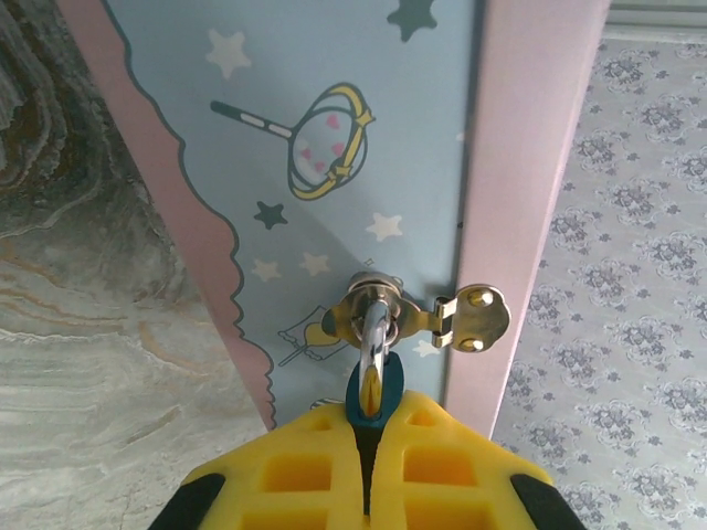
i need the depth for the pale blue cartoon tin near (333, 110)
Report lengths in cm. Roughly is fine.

6

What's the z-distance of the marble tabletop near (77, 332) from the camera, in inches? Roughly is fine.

5

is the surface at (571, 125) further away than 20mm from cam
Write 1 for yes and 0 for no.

1

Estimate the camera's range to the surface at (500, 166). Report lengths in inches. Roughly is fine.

3

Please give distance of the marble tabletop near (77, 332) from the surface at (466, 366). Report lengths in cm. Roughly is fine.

12

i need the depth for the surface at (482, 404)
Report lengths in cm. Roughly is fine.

12

